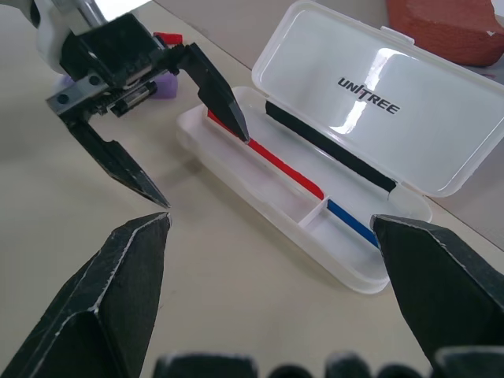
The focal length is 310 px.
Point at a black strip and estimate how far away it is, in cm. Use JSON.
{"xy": [280, 116], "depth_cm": 28.1}
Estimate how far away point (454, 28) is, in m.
0.40
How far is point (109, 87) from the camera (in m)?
0.18
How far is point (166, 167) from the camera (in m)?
0.25
